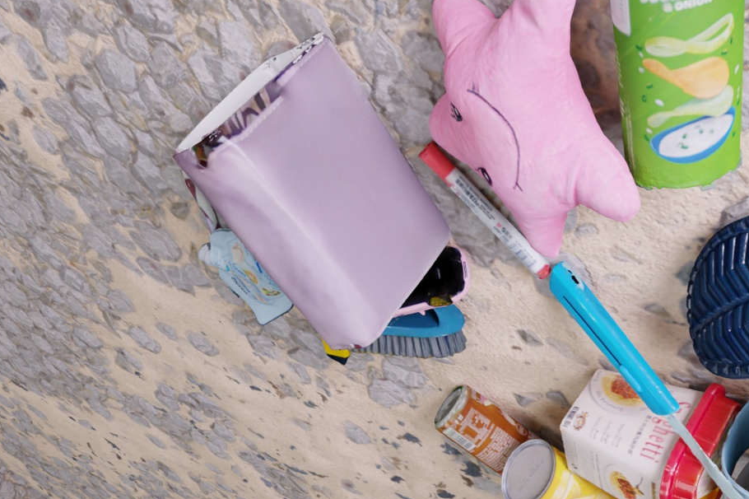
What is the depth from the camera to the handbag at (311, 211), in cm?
58.5
